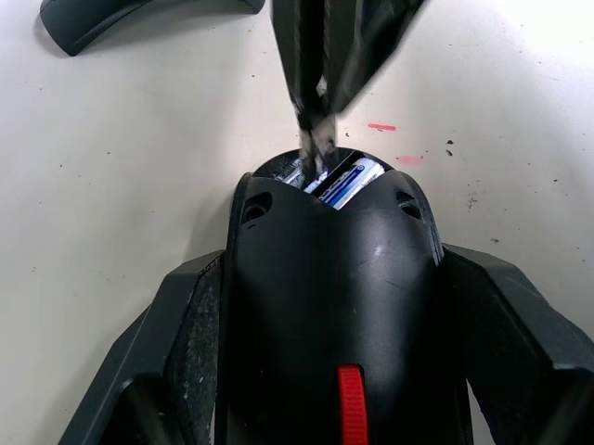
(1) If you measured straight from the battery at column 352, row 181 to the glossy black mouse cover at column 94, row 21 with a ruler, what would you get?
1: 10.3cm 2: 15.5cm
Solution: 2
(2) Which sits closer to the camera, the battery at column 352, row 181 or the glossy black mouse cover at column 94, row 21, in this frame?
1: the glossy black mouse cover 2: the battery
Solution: 2
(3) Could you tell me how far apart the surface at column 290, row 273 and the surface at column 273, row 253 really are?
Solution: 0.7cm
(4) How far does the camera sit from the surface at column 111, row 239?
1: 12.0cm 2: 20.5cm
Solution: 1
